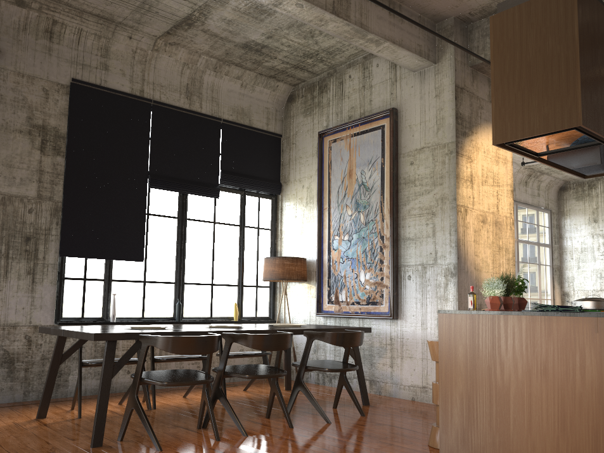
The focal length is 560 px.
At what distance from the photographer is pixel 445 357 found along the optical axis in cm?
429

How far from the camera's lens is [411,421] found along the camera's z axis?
6271mm

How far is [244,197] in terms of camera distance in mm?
9834

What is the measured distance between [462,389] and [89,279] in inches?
225

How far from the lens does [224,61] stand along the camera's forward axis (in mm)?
9363

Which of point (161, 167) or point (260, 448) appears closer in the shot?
point (260, 448)

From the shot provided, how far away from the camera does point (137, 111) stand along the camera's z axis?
8.63m

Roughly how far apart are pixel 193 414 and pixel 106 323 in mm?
2233

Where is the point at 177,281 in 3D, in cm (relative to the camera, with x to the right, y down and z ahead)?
(-197, 87, 885)

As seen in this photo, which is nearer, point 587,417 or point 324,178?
point 587,417

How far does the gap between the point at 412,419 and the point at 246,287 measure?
13.7ft

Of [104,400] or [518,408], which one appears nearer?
[518,408]

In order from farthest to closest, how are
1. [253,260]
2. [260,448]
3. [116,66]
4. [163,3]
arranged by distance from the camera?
1. [253,260]
2. [116,66]
3. [163,3]
4. [260,448]

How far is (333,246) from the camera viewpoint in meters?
9.07

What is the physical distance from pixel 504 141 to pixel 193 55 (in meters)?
6.26

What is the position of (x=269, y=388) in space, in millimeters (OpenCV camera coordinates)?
(-500, 2500, 8631)

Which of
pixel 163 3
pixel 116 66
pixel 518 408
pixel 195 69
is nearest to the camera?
pixel 518 408

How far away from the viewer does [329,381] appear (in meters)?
8.89

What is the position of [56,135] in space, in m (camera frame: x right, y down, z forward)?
(-3.37, -1.25, 7.78)

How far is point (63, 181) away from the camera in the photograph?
7.77m

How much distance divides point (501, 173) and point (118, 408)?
20.2 feet

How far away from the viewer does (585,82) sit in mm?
3854

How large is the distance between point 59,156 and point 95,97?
106cm
